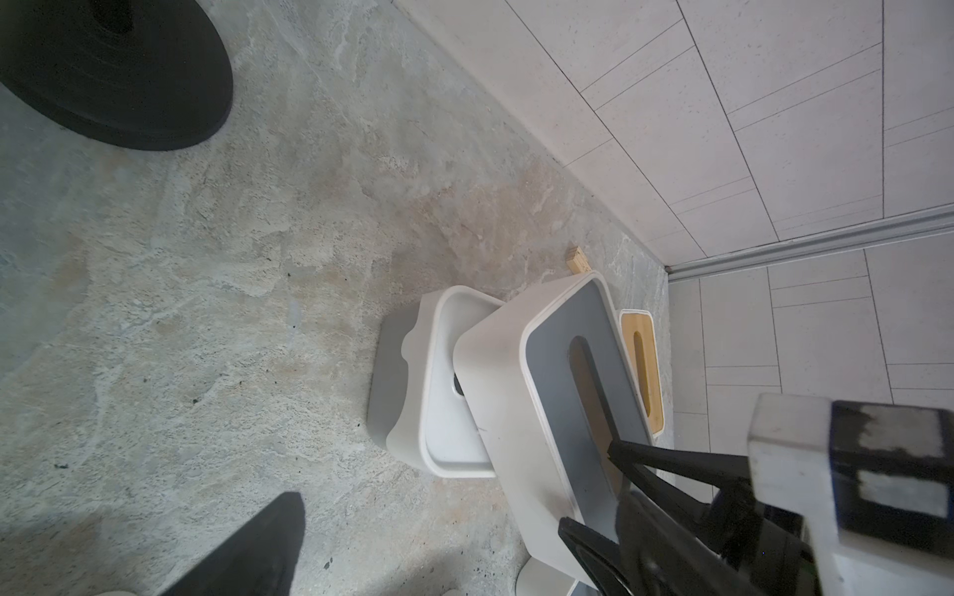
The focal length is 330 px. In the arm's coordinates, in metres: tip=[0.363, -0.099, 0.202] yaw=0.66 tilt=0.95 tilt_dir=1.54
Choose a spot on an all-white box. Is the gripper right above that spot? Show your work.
All-white box: at (449, 383)
Going straight down, the gripper lands at: (285, 436)
Offset right in the image: about 0.078 m
Offset up in the image: about 0.032 m
Image right, in the arm's axes = (cos(yaw), sin(yaw)) = (cos(0.66), sin(0.66)) = (0.790, 0.613)
Image up, in the arm's axes = (-sin(yaw), cos(yaw)) = (-0.613, 0.790)
Move = offset right * image right + offset up * image up = 0.078 * (0.790, 0.613) + 0.032 * (-0.613, 0.790) = (0.042, 0.073) m
Goal = tip + move = (0.363, -0.099) + (0.042, 0.073) = (0.405, -0.026) m
Distance to move = sqrt(0.042^2 + 0.073^2) = 0.084 m
Lined up (within 0.02 m)? 0.084 >= 0.02, so no
